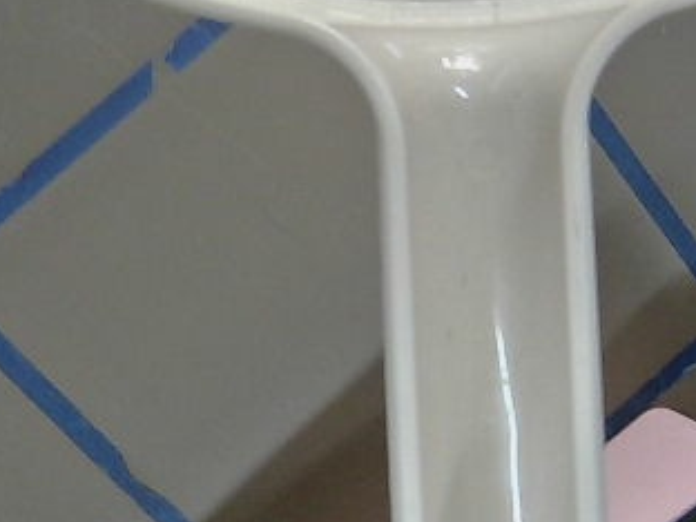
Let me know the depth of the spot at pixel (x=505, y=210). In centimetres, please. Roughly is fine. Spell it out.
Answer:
Fifteen centimetres.
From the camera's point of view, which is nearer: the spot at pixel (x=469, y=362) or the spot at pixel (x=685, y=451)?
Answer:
The spot at pixel (x=469, y=362).
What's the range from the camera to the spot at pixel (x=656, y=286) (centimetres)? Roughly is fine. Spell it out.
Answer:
Forty-three centimetres.
